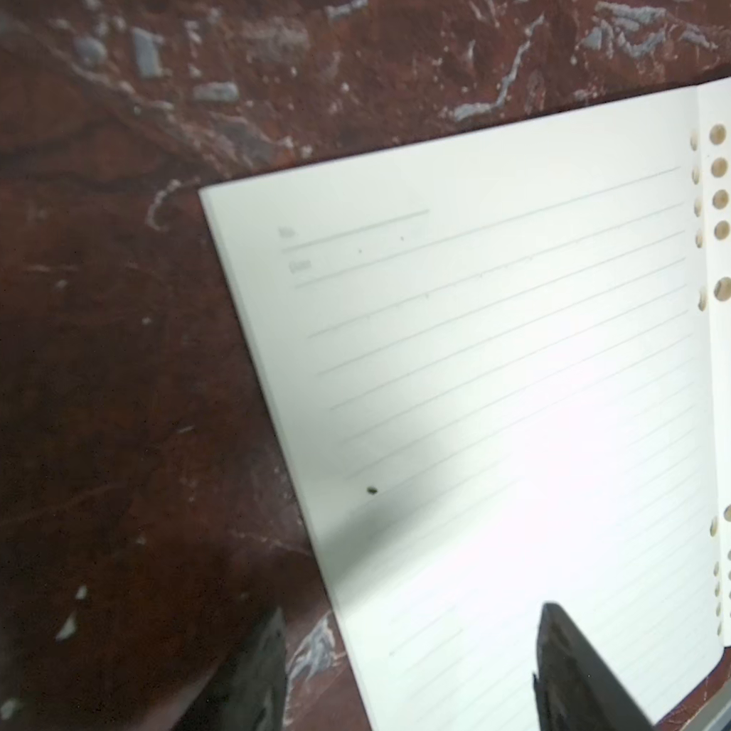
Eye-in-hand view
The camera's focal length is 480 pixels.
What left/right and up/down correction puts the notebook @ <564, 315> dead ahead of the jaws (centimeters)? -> Move 4.5 centimeters to the right and 3.5 centimeters up to align with the notebook.
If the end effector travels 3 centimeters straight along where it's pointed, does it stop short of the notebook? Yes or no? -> Yes
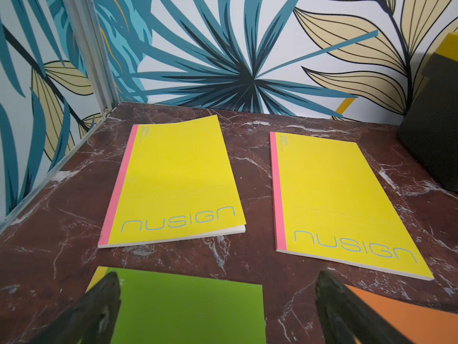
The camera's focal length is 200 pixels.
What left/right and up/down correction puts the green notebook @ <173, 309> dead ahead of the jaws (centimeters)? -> Move 3.5 centimeters to the left and 8.1 centimeters down to align with the green notebook @ <173, 309>.
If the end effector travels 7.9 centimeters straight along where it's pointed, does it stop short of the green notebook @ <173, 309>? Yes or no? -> No
